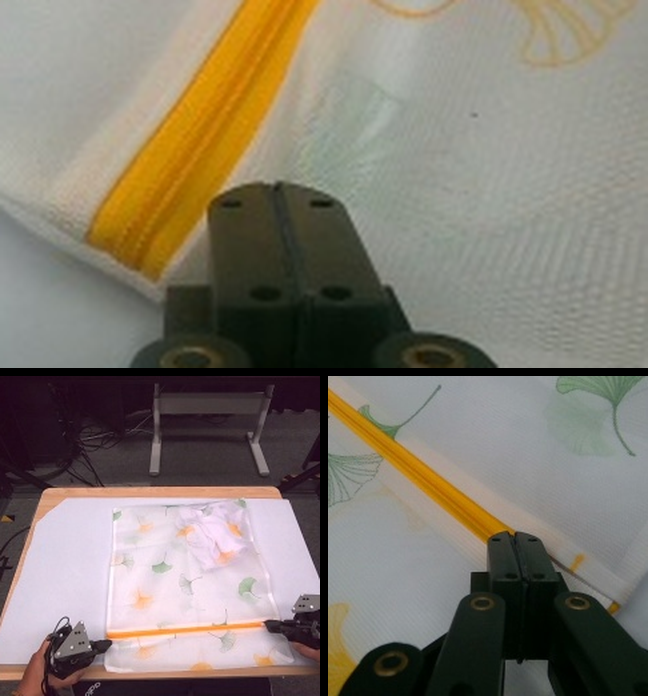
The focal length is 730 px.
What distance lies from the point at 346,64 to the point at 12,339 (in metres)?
0.08

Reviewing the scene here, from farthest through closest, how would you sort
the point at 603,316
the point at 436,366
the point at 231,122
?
1. the point at 231,122
2. the point at 603,316
3. the point at 436,366

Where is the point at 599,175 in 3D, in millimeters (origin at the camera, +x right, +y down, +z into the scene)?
(41, -1, 118)

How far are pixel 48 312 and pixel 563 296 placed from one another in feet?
0.25

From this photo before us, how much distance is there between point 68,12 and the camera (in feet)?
0.44

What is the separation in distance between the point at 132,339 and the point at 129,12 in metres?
0.06

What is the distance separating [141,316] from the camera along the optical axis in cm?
10.8

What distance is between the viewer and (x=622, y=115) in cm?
12.2

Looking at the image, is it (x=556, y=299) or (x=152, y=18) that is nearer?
(x=556, y=299)

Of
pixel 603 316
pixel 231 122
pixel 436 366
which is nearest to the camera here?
pixel 436 366

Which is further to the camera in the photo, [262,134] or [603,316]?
[262,134]

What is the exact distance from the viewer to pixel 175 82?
125 millimetres

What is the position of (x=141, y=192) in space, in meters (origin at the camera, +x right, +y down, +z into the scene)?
(-0.029, 0.001, 0.111)

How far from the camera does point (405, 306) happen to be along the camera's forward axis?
0.331ft

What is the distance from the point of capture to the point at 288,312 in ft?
0.26

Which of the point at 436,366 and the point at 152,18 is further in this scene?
the point at 152,18

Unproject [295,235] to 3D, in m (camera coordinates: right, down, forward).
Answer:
(-0.004, 0.007, 0.093)

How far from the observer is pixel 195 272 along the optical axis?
0.326ft

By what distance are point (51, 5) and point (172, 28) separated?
24 millimetres

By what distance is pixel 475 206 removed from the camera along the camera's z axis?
0.12 m

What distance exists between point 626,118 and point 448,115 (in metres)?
0.03

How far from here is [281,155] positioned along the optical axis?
125mm
